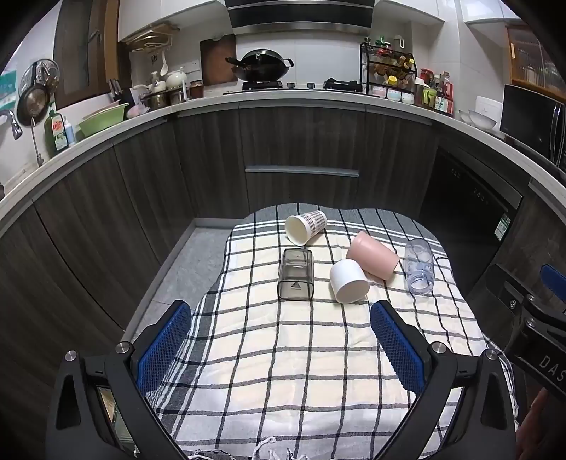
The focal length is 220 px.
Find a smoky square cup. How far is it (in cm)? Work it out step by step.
Position in the image: (295, 280)
Opposite edges: (295, 247), (295, 300)
Apparent size = 300 - 247 = 53 px
True size ≈ 11.0 cm
Depth = focal length · true size / apparent size = 220 · 11.0 / 53 = 45.7 cm
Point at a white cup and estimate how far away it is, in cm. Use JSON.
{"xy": [349, 286], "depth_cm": 36.5}
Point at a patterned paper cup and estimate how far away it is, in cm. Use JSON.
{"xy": [305, 226], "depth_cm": 49.3}
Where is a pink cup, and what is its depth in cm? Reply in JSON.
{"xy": [373, 260], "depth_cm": 41.8}
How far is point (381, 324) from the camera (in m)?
0.095
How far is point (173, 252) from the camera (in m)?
1.168
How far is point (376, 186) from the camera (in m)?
1.058
